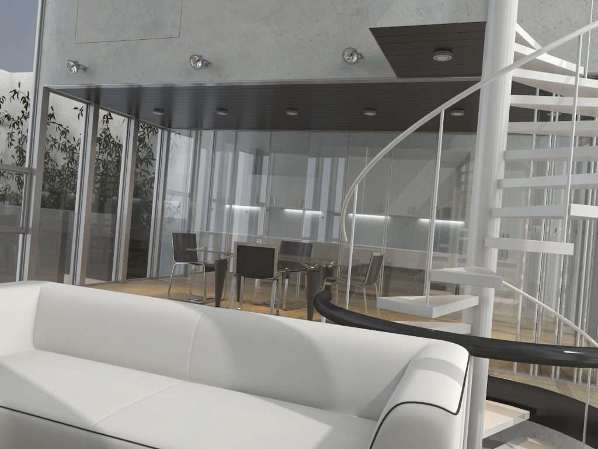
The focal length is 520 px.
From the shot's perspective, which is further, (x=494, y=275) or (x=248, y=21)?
(x=248, y=21)

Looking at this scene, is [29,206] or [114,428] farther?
[29,206]

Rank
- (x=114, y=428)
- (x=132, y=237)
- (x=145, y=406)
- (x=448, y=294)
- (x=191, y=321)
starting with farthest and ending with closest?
(x=132, y=237), (x=448, y=294), (x=191, y=321), (x=145, y=406), (x=114, y=428)

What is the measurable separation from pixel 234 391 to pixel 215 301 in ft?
15.0

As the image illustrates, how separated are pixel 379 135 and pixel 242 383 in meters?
6.04

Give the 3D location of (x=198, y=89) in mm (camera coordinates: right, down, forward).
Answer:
(-1203, -1614, 6185)

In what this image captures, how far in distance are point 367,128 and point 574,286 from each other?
393 cm

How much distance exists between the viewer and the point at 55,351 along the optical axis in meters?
2.86

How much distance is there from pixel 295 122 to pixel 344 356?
19.1ft

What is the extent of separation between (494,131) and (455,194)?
4.10 metres

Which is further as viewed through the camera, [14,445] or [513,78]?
[513,78]

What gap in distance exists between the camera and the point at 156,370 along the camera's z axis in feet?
8.62

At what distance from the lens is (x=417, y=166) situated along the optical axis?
25.2 feet

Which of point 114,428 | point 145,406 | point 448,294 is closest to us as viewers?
point 114,428

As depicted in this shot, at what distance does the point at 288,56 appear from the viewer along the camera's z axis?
18.0 ft

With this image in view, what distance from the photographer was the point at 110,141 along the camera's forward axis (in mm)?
8051

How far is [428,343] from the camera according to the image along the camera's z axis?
2.29m

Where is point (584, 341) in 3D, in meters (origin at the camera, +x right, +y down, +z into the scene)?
(2.47, 1.01, 4.48)

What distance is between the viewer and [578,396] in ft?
13.6

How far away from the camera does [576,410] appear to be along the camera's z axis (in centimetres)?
403

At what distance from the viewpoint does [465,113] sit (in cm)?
629

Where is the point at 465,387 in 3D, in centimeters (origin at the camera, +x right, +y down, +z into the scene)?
(62, 61, 193)

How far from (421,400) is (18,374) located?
6.17 ft
